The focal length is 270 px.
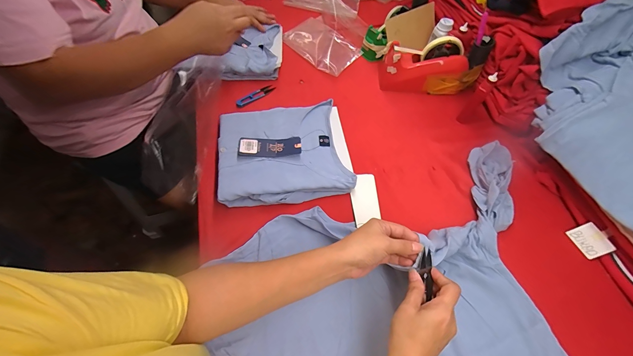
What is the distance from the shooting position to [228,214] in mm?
491

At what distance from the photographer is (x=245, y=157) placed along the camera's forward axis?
50.9 centimetres

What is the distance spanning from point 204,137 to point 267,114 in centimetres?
13.7

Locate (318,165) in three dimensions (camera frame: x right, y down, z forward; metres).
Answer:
(0.003, -0.025, 0.523)

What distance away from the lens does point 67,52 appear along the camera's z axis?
1.450ft

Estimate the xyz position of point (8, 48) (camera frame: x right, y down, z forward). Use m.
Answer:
(-0.466, -0.196, 0.403)

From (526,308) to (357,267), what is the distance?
0.303 meters

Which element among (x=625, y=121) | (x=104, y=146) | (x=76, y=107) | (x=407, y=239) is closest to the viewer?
(x=407, y=239)

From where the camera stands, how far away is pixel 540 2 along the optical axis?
47.1 cm

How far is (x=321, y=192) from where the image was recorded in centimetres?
51.0

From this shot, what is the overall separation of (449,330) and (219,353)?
31.1 cm

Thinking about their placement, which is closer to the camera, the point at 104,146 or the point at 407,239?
the point at 407,239

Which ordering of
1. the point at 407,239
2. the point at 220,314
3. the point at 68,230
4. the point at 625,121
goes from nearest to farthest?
1. the point at 220,314
2. the point at 407,239
3. the point at 625,121
4. the point at 68,230

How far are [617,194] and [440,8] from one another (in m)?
0.578

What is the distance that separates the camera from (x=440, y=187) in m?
0.540

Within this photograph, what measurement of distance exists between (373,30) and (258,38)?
0.306 metres

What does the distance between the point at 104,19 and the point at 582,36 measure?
882 millimetres

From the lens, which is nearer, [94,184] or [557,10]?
[557,10]

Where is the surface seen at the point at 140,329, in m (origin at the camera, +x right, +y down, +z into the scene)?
(-0.151, 0.130, 0.229)

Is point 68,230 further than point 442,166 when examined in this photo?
Yes

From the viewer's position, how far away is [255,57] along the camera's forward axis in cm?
66.7

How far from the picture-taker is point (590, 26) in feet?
1.478

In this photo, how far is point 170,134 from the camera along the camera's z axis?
581 mm
